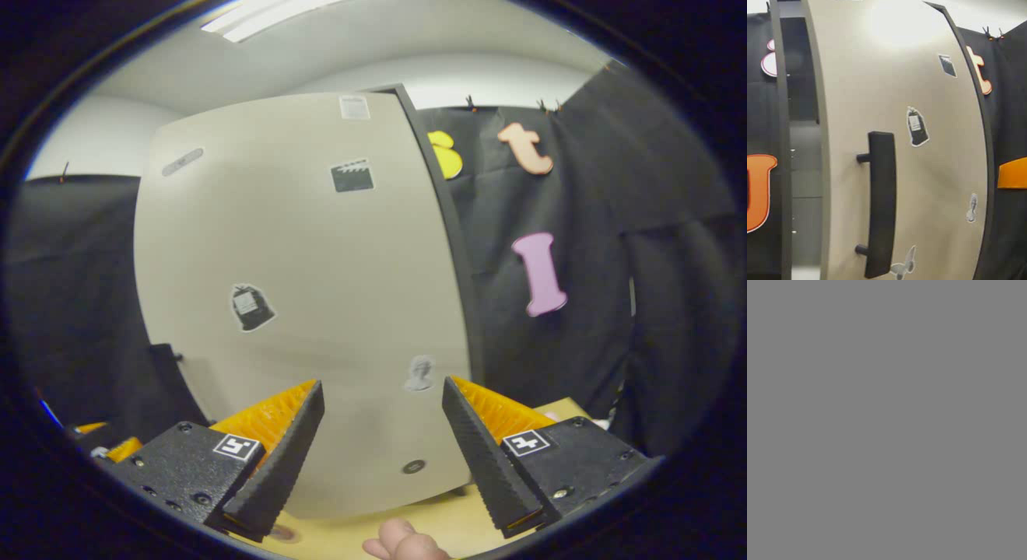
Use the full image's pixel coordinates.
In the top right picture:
Which one is less deep in the scene, the spot at pixel (756, 2) or the spot at pixel (787, 235)? the spot at pixel (787, 235)
Which one is less deep in the scene, the spot at pixel (788, 267) or the spot at pixel (798, 188)? the spot at pixel (788, 267)
Which one is less deep in the scene, the spot at pixel (800, 21) or the spot at pixel (784, 262)? the spot at pixel (784, 262)
Estimate the distance between the camera and the spot at pixel (768, 118). Give it in inches. 31.5 inches
Kindly provide the distance between the spot at pixel (788, 267) and the spot at pixel (768, 118). Give it in inches. 24.4 inches
Taking depth into account, what's the distance between the spot at pixel (787, 235) and the spot at pixel (800, 21) (inches)? 17.1 inches
How far do you reckon the spot at pixel (798, 188) is from the spot at pixel (784, 262) (inches)? 12.5 inches
